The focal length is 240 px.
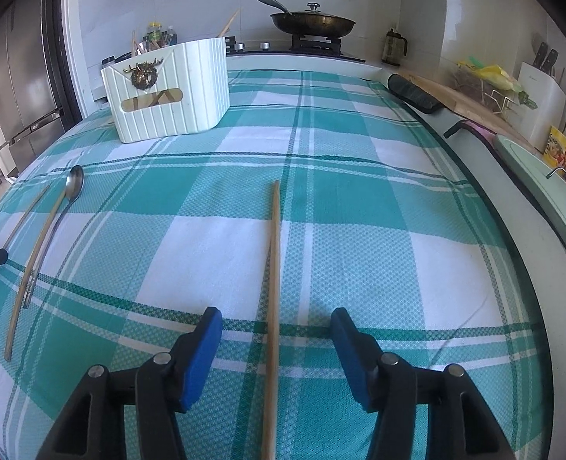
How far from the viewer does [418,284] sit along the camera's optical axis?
0.13m

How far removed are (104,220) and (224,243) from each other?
0.391 ft

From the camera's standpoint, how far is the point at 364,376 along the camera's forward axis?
0.06 meters

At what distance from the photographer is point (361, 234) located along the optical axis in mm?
161

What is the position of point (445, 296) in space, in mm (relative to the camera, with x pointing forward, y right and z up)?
(127, 108, -41)

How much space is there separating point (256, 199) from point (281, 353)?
0.385 feet

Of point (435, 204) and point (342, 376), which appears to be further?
point (435, 204)

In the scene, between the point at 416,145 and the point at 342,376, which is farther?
the point at 416,145

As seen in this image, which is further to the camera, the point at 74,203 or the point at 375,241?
the point at 74,203

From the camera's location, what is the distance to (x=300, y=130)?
279 mm

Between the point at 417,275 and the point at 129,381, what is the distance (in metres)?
0.17

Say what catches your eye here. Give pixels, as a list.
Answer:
- cutting board (469, 101)
- pale green appliance (542, 182)
- knife block (539, 93)
- pan (312, 21)

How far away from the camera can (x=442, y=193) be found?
0.659ft

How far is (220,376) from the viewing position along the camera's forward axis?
0.10m

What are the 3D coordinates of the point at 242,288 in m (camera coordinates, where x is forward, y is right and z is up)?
(0.132, -0.023, -0.033)

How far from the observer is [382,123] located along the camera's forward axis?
31.9 centimetres

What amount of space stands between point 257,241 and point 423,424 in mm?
150

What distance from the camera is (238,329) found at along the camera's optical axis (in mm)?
114
